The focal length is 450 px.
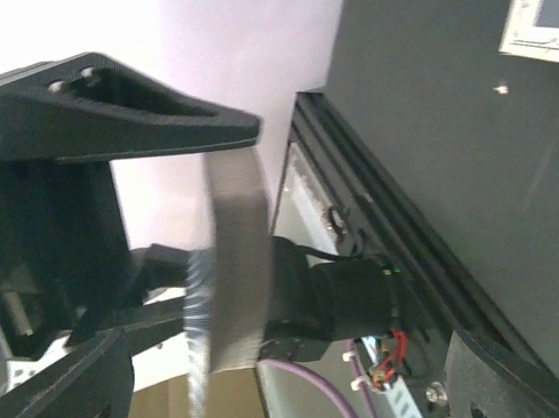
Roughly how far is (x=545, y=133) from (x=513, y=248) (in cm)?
6.7

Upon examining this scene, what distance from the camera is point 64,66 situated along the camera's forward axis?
150 millimetres

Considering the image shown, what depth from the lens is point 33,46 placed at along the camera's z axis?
0.476 metres

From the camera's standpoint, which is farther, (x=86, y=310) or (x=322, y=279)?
(x=322, y=279)

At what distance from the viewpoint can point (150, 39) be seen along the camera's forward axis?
0.501 metres

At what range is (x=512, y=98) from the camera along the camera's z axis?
251 mm

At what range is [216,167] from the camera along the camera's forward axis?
0.129 metres

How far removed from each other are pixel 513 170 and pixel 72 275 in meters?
0.232

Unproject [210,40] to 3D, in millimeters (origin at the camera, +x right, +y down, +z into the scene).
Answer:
(-80, -198, 519)

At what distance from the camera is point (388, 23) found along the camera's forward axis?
14.70 inches

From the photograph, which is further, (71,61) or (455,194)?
(455,194)

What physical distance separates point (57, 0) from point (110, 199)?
1.222ft

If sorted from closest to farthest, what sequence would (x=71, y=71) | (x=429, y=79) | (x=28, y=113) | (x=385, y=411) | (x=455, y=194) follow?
(x=28, y=113)
(x=71, y=71)
(x=455, y=194)
(x=429, y=79)
(x=385, y=411)

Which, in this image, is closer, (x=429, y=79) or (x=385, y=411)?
(x=429, y=79)

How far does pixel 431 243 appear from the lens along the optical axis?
13.14 inches

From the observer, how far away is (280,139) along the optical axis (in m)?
0.631

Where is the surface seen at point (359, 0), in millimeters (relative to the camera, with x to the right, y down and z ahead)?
(76, -197, 418)

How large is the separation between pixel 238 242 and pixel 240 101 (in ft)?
1.593

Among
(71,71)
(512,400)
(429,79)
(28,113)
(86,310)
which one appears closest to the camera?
(512,400)

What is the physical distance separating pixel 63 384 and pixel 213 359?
6.5 cm

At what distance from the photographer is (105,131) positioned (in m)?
0.130

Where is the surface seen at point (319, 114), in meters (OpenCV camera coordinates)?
(0.047, -0.112, 0.529)

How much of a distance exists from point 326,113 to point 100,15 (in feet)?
0.883
